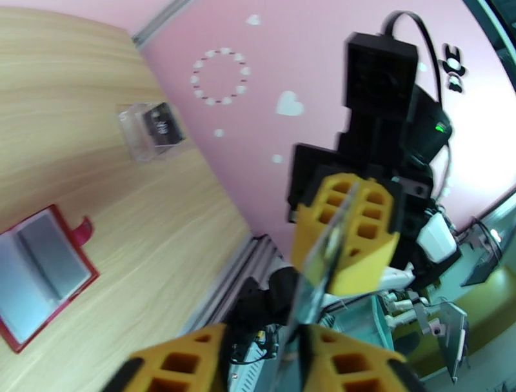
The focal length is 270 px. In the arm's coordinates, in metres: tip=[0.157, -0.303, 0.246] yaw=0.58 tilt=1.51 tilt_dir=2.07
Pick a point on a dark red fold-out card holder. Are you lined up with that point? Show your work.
Dark red fold-out card holder: at (45, 270)
Spot straight below the gripper: (69, 370)
Offset right in the image: about -0.069 m
Offset up in the image: about 0.080 m
Image right, in the arm's axes = (cos(yaw), sin(yaw)) = (cos(0.58), sin(0.58)) = (0.836, 0.548)
Image up, in the arm's axes = (-sin(yaw), cos(yaw)) = (-0.548, 0.836)
Move = offset right * image right + offset up * image up = -0.069 * (0.836, 0.548) + 0.080 * (-0.548, 0.836) = (-0.102, 0.029) m
Goal = tip + move = (0.157, -0.303) + (-0.102, 0.029) = (0.055, -0.274) m
Length of the move = sqrt((-0.102)^2 + 0.029^2) = 0.106 m
Lined up (within 0.02 m)? 0.106 >= 0.02, so no
